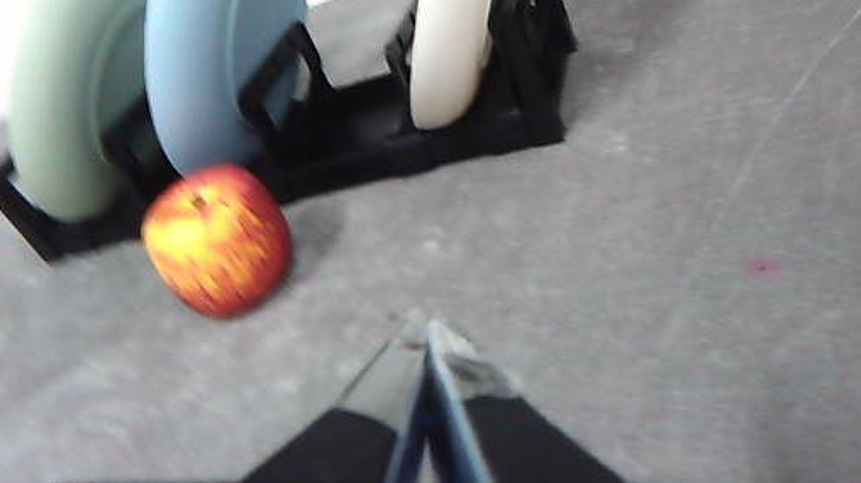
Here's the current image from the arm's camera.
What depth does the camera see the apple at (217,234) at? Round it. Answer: The apple at (217,234) is at a depth of 37cm.
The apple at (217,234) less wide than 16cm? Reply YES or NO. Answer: YES.
